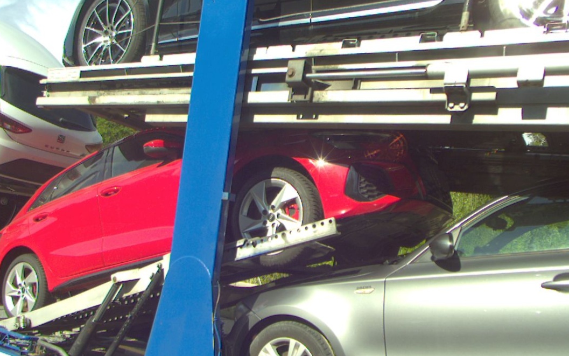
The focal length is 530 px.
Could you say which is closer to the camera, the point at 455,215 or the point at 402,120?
the point at 402,120

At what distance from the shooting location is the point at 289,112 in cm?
312

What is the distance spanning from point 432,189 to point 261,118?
110 centimetres

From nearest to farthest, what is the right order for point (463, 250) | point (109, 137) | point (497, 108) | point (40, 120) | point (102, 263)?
point (497, 108)
point (463, 250)
point (102, 263)
point (40, 120)
point (109, 137)

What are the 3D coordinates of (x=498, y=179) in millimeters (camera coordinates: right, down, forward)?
(1793, 24, 4539)

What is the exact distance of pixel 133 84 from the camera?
3.81 metres

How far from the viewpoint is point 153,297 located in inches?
137

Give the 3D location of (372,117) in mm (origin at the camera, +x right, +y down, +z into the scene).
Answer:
(461, -300, 2871)

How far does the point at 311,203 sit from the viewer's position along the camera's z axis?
3.25 m

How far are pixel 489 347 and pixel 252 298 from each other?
1.32 m

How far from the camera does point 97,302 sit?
456cm

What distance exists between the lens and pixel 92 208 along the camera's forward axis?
427 cm

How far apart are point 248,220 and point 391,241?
140 cm

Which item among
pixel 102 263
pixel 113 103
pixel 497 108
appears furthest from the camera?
pixel 102 263

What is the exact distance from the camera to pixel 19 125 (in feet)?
17.3

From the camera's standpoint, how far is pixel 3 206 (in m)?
6.19

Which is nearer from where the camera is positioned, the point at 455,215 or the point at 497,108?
the point at 497,108

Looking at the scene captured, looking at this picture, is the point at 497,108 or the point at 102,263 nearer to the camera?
the point at 497,108

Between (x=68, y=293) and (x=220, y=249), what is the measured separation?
1.96m

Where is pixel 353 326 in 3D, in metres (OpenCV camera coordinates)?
(0.38, 0.79, 2.88)

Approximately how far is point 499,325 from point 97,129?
4790 mm

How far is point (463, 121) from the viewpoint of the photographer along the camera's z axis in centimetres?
264

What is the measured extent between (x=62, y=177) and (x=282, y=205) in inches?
136
